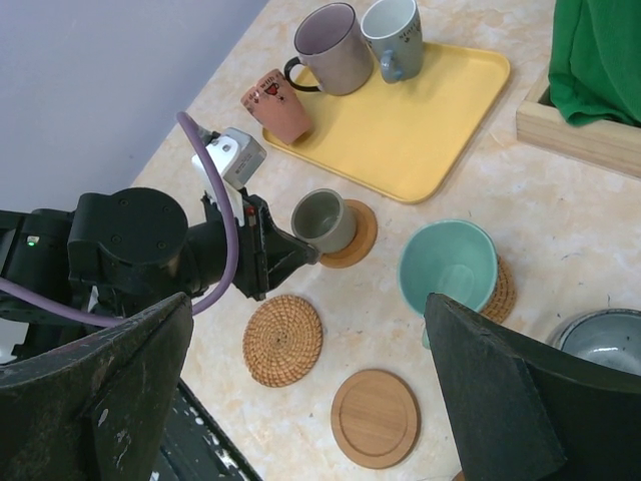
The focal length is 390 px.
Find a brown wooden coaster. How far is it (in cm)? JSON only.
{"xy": [363, 237], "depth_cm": 46.4}
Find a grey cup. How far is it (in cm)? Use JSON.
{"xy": [606, 344], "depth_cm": 31.4}
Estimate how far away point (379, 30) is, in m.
0.491
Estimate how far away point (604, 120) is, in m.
0.345
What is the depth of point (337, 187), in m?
0.518
